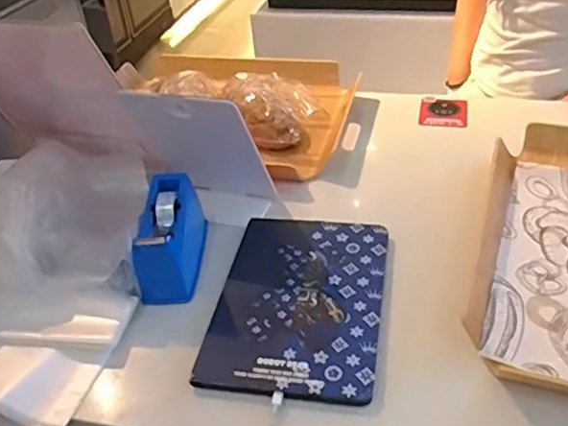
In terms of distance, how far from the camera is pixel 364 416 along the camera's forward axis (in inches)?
20.81

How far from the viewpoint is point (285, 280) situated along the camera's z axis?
0.649 m

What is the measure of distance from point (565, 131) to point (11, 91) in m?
0.739

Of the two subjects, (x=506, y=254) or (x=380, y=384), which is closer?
(x=380, y=384)

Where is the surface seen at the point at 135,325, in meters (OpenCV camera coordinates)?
(-0.160, 0.121, 0.643)

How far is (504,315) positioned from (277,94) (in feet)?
1.615

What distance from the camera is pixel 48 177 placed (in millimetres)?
707

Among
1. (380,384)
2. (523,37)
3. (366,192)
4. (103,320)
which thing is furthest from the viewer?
(523,37)

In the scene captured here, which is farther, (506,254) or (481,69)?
(481,69)

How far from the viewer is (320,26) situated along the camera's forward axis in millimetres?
2034

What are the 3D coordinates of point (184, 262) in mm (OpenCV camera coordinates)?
(-109, 54, 655)

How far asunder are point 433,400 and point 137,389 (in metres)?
0.279

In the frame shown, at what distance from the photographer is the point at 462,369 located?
1.789ft

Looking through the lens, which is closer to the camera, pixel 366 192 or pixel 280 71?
pixel 366 192

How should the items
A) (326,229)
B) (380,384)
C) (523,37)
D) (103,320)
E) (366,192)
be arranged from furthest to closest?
1. (523,37)
2. (366,192)
3. (326,229)
4. (103,320)
5. (380,384)

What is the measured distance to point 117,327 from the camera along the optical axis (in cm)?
60.8

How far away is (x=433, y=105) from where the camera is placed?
953mm

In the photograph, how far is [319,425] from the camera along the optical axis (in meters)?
0.526

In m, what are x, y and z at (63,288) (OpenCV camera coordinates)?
(-0.233, 0.080, 0.634)

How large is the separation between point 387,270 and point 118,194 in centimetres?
36.1

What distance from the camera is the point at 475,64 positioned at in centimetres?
105.9

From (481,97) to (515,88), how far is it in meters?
0.060

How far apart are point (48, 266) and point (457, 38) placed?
2.719 ft
